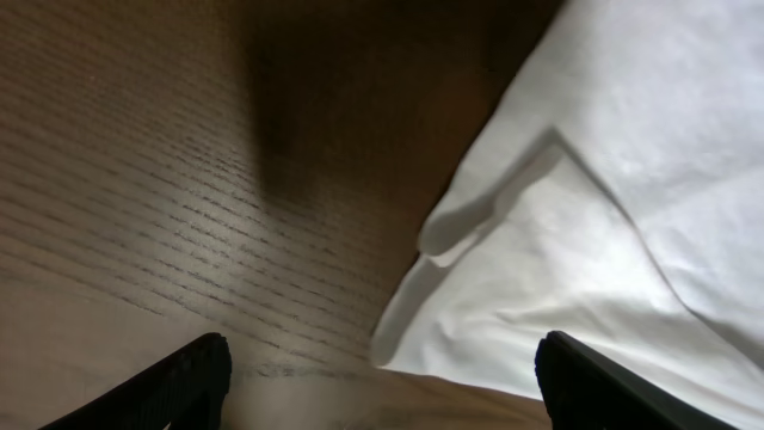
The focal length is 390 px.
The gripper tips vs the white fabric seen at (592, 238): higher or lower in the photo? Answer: lower
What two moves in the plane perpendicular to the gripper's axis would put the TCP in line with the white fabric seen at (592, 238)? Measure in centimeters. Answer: 10.3 centimeters to the right, 2.1 centimeters down
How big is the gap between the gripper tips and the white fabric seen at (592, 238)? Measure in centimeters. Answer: about 14.1 centimeters
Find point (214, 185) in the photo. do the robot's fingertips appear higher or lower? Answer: lower
